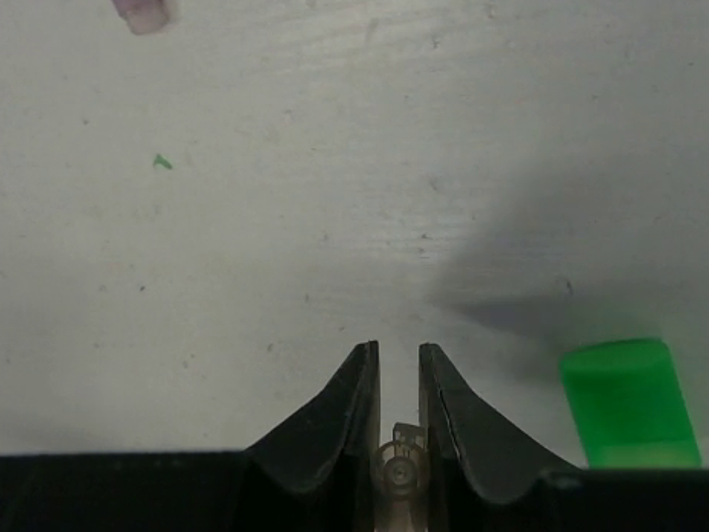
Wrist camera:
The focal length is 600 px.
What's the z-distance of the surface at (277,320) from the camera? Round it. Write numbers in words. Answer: Twenty centimetres
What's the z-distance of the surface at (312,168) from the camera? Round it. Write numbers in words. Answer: Seventeen centimetres
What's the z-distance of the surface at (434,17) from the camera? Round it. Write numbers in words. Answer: Fourteen centimetres
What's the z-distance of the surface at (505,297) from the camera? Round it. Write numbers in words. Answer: Fifteen centimetres
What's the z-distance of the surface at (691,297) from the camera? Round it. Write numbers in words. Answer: Thirteen centimetres
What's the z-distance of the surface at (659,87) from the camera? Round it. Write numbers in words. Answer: Twelve centimetres
